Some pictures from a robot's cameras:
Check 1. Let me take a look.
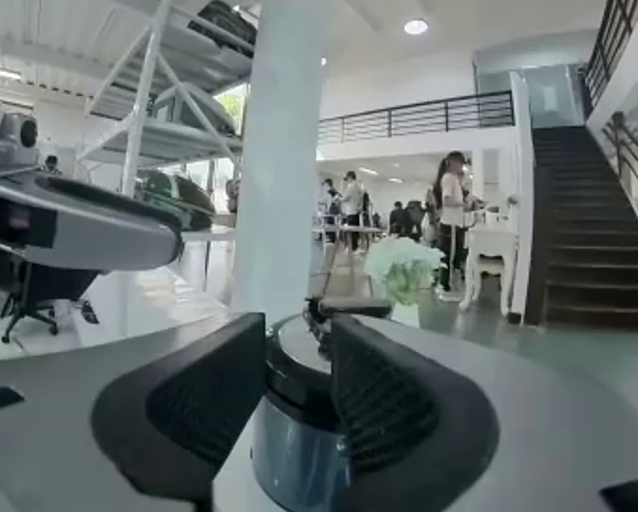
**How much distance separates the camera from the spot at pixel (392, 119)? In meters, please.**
Around 6.37 meters

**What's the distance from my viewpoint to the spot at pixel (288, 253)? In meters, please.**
Around 1.17 meters

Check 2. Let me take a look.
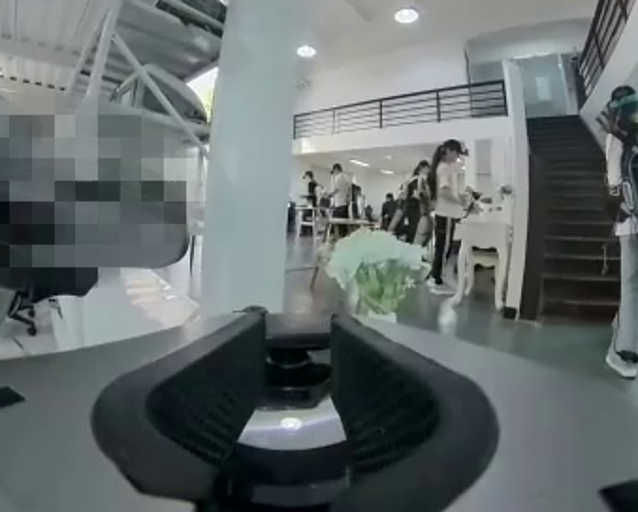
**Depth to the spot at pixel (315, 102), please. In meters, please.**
Around 6.96 meters

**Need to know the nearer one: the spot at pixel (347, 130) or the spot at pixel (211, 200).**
The spot at pixel (211, 200)

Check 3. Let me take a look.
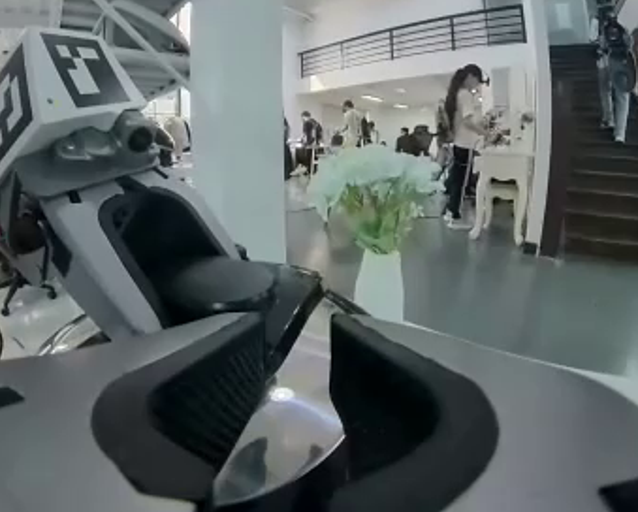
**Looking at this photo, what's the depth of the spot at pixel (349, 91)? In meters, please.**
Around 5.97 meters

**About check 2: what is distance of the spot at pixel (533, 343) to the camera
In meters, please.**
Around 1.76 meters

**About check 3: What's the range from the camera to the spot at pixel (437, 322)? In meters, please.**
Around 1.50 meters

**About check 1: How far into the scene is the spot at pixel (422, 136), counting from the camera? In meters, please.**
Around 6.09 meters

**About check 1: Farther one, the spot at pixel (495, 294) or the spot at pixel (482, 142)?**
The spot at pixel (482, 142)

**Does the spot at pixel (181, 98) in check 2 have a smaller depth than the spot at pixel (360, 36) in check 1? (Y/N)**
Y

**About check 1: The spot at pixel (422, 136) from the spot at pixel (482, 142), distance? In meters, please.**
Around 1.38 meters

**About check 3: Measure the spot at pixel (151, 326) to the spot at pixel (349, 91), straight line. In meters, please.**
Around 7.07 meters

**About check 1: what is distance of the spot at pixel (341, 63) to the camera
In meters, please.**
Around 6.68 meters

